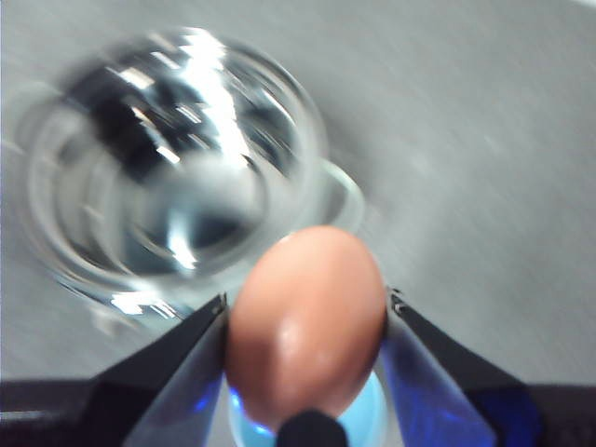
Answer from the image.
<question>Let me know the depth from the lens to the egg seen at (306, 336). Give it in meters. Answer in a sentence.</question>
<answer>The camera sees the egg seen at (306, 336) at a depth of 0.119 meters.</answer>
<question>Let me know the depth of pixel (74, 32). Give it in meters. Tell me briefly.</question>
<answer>The camera sees pixel (74, 32) at a depth of 0.550 meters.</answer>
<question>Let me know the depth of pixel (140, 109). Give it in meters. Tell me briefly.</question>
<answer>The camera sees pixel (140, 109) at a depth of 0.377 meters.</answer>
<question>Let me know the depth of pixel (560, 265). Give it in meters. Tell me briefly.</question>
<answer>The camera sees pixel (560, 265) at a depth of 0.436 meters.</answer>
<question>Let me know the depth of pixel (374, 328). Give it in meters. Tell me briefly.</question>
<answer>The camera sees pixel (374, 328) at a depth of 0.133 meters.</answer>
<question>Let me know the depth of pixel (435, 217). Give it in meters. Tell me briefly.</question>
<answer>The camera sees pixel (435, 217) at a depth of 0.455 meters.</answer>
